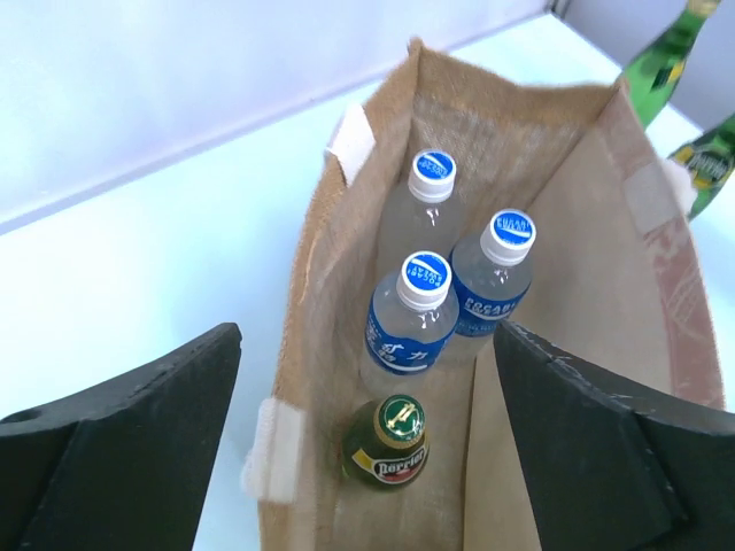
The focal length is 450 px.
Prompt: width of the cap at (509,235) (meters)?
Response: Around 0.029 meters across.

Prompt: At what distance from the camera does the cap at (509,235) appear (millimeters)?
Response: 277 millimeters.

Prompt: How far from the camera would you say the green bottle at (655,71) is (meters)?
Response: 0.511 meters or so.

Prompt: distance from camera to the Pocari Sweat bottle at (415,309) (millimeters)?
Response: Around 274 millimeters.

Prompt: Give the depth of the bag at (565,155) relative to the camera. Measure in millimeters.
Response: I'd estimate 321 millimeters.

